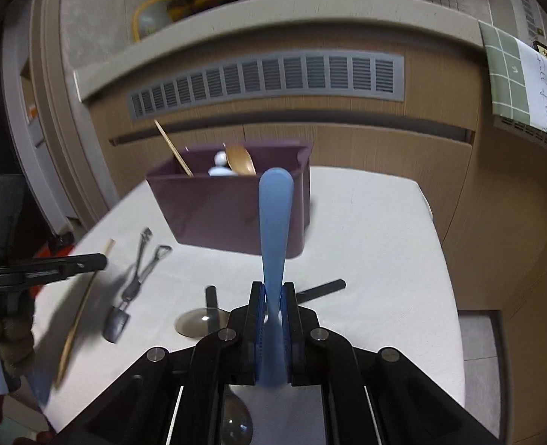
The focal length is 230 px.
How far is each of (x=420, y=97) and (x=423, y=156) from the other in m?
0.107

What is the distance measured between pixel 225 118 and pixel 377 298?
404 mm

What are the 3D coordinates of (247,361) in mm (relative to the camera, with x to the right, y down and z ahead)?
(-8, 44, 64)

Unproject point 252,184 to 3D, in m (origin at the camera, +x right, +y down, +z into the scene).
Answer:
(-0.019, -0.034, 0.204)

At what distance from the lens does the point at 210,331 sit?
193 mm

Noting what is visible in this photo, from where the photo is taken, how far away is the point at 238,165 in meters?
0.262

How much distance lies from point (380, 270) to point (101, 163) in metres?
0.772

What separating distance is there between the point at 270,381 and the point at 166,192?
0.722 feet

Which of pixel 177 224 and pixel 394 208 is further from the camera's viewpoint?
pixel 394 208

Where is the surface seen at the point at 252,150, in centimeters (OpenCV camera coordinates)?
(-2.5, -8.7, 26.7)

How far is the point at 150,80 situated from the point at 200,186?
38.1cm

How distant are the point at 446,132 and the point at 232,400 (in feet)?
1.571

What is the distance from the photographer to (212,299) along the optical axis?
223 mm

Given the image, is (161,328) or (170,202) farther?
(170,202)

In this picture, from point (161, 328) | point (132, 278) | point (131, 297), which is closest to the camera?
point (161, 328)

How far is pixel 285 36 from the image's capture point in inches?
11.34

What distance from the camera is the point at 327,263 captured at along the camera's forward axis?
0.244 m

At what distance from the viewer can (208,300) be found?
8.73 inches

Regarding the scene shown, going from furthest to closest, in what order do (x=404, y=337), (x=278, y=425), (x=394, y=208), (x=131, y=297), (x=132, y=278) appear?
(x=394, y=208), (x=132, y=278), (x=131, y=297), (x=404, y=337), (x=278, y=425)

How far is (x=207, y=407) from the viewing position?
0.041 meters

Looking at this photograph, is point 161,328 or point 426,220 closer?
point 161,328

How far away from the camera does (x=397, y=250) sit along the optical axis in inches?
9.60

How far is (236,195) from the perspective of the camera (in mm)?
218
